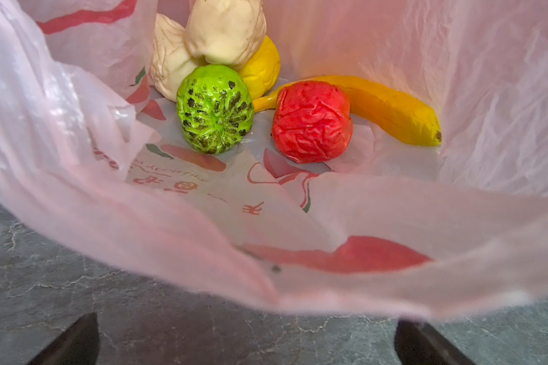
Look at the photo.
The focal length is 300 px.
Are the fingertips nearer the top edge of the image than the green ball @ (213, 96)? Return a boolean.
False.

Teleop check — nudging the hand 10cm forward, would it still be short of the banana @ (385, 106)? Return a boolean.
true

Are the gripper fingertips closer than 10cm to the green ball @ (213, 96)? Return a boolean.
false

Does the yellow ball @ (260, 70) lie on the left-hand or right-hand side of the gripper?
From what I can see, right.

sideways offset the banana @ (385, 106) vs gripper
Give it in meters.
Close to 0.11m to the right.

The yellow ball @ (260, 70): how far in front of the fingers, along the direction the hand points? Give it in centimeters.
That'd be 25cm.

